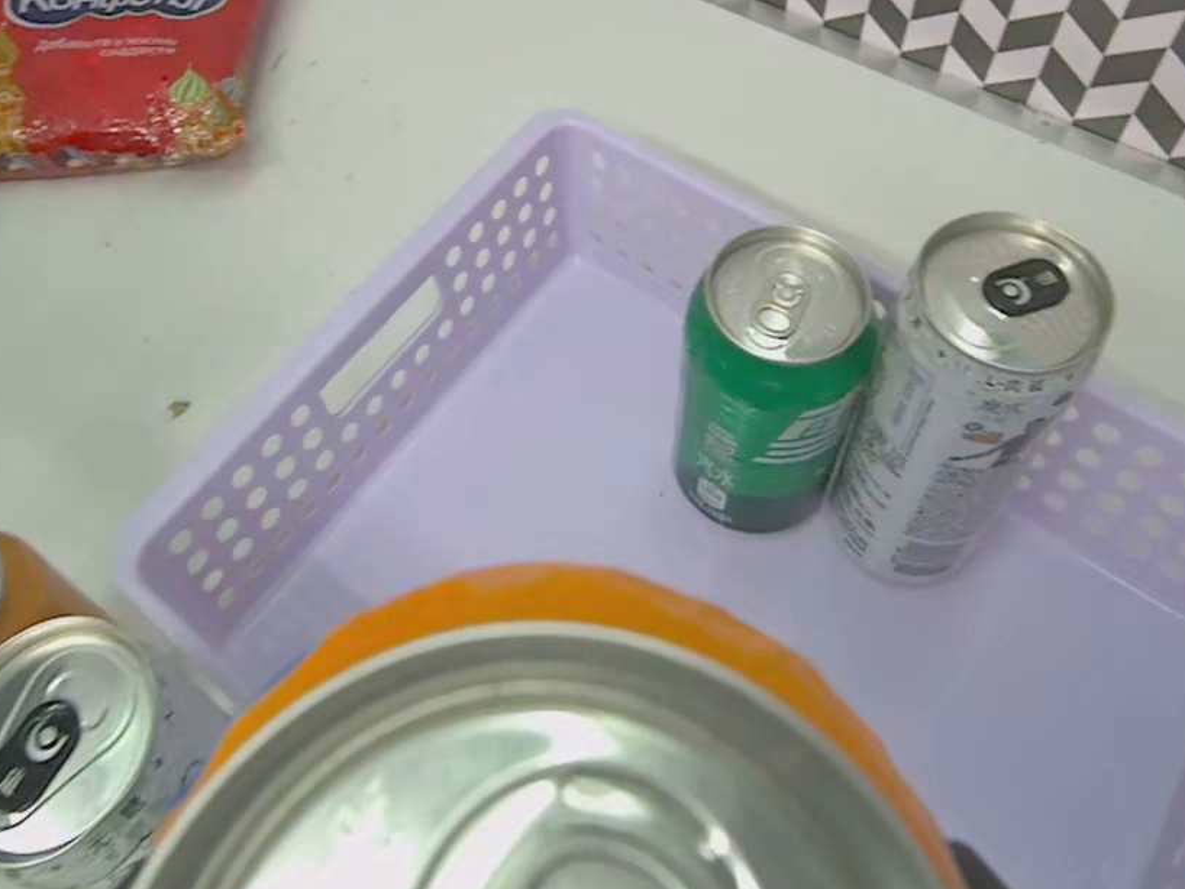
[request] Please work out how wide the green can located at [781, 339] is. I need it in cm.
[reply] 5.8 cm
[request] Can u tell how long the green can located at [781, 339] is
I need it in cm.
[reply] 11.6 cm
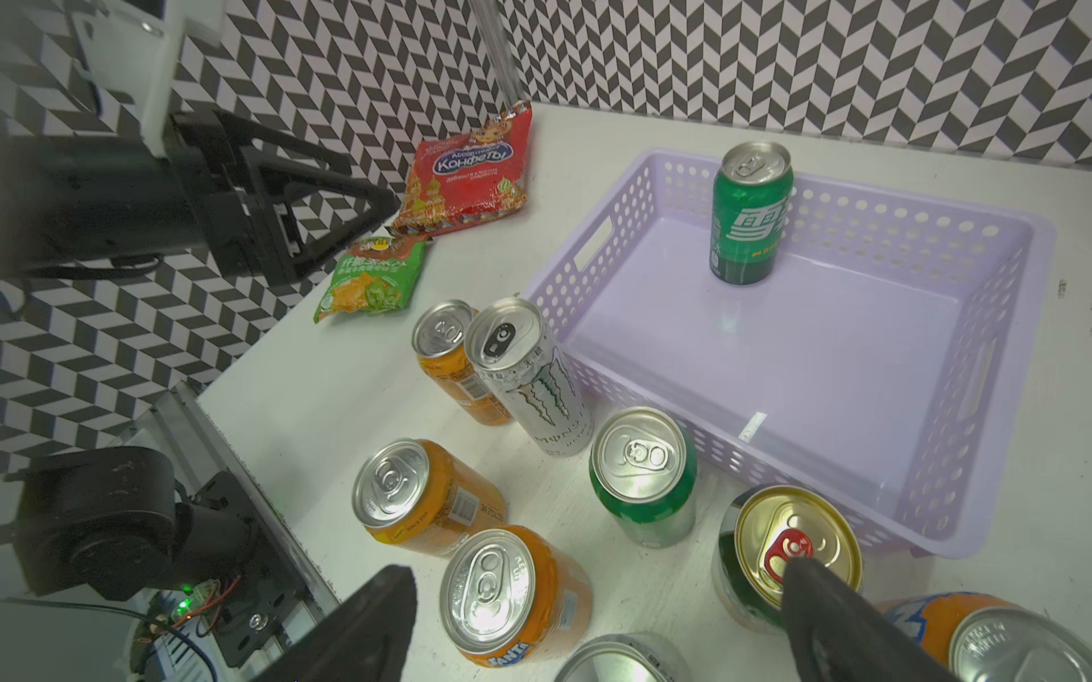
[request] Please work out how wide the green-and-gold can located at [752, 186] is. I need it in cm.
[reply] 6.1 cm
